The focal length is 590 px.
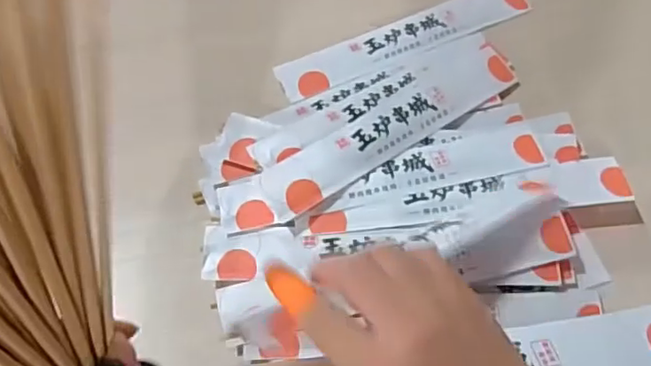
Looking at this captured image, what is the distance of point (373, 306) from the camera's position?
0.933 ft

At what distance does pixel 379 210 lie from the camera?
48.3cm

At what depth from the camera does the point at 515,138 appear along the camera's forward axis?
520mm

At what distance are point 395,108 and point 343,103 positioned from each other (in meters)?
0.048

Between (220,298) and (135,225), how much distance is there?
4.11 inches

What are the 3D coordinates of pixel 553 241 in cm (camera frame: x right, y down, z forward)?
(18.1, 4.6, 47.1)

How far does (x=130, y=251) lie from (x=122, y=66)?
172mm

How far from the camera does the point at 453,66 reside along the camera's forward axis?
1.873 feet

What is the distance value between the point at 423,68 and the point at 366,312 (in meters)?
0.340

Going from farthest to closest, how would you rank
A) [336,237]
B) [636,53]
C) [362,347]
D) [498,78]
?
[636,53] → [498,78] → [336,237] → [362,347]

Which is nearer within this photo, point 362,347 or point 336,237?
point 362,347

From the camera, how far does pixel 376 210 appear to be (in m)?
0.483

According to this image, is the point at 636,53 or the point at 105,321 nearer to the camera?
the point at 105,321

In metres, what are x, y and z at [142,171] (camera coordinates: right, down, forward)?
(-0.159, -0.010, 0.514)

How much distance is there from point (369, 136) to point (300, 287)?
0.230 metres

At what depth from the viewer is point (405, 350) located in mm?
269

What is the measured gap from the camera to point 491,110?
56.4 cm

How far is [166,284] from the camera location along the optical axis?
1.631 feet

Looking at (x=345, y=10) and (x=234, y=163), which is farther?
(x=345, y=10)

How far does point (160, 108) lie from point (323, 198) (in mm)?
181

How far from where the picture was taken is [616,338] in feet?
1.247

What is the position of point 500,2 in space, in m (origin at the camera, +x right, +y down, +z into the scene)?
(0.186, -0.192, 0.627)

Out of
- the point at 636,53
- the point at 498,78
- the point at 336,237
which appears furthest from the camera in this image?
the point at 636,53
